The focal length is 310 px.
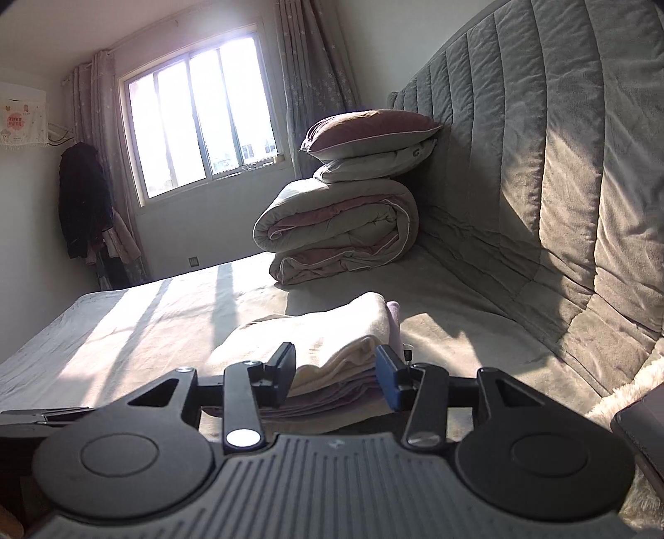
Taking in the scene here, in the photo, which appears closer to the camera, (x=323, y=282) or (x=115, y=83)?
(x=323, y=282)

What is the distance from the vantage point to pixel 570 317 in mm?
352

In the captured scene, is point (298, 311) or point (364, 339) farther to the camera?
point (298, 311)

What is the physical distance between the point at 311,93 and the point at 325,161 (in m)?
1.528

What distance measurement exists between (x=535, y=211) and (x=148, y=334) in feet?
3.405

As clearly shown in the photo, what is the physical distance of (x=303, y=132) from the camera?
2115 millimetres

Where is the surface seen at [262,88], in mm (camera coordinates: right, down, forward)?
(-622, -1615, 2263)

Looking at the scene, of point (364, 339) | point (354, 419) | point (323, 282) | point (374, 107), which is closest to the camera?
point (364, 339)

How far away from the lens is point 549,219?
1.363 ft

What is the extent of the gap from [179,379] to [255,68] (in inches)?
113.20

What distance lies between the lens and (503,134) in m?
0.521

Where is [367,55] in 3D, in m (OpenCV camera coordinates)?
(0.217, -1.424, 1.619)

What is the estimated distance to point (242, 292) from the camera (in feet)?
3.277

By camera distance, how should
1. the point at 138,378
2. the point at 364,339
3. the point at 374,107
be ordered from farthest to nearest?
1. the point at 374,107
2. the point at 138,378
3. the point at 364,339

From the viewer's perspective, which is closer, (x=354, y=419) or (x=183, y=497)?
(x=183, y=497)

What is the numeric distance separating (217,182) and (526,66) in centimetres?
241.1

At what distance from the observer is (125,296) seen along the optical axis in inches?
53.44

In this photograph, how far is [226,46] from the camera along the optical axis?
2084mm

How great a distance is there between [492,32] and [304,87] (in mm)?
1890

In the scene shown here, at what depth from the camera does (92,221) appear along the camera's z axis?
1.938m

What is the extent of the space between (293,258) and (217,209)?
5.796ft

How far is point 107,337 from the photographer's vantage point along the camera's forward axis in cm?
86.2

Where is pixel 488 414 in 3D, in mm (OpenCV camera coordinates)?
(36, 33, 61)
